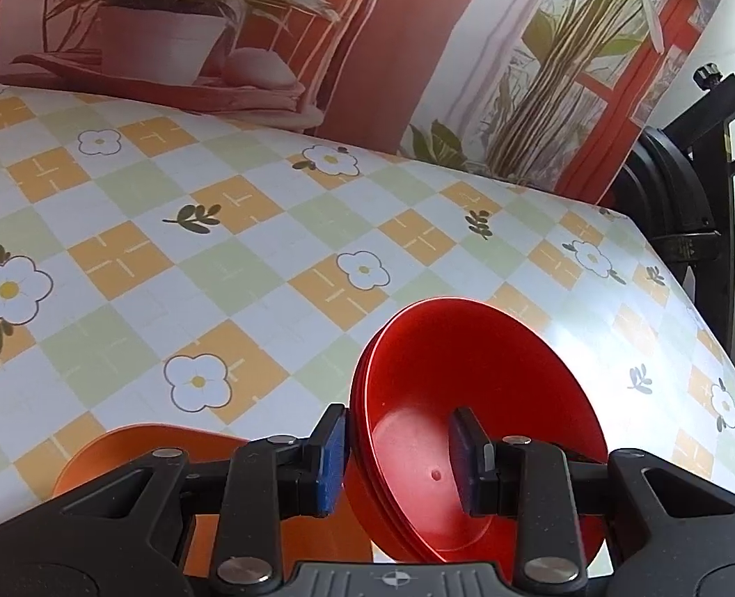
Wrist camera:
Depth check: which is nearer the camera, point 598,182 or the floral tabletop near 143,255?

That's the floral tabletop near 143,255.

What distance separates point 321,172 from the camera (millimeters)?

About 477 millimeters from the camera.

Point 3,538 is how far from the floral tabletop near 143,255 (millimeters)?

Looks like 306 millimeters.

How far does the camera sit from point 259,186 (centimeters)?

That's 43.1 centimeters.

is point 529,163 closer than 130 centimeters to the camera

Yes.

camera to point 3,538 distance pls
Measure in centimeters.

That's 5.8 centimeters.

